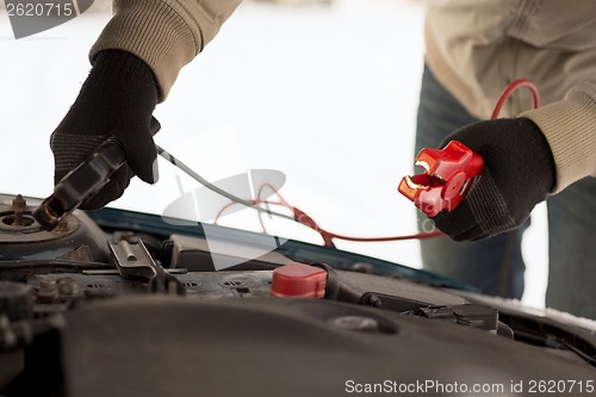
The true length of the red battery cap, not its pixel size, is 5 centimeters.
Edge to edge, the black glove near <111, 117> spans 10 centimeters.
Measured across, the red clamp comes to 7 centimeters.
